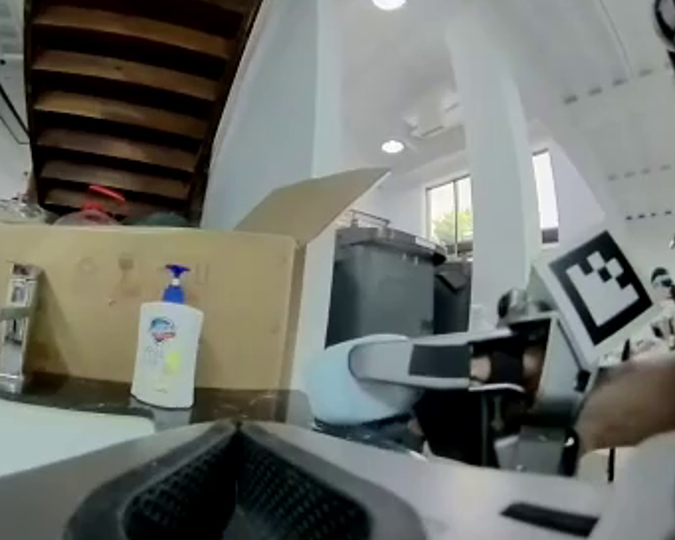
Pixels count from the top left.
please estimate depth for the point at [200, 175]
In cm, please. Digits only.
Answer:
209.2
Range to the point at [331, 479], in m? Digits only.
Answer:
0.069
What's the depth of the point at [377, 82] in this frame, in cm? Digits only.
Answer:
236.5
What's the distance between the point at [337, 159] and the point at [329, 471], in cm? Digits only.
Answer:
96.4
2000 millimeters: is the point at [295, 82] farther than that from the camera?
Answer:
No
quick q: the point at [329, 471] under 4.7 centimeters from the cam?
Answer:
No
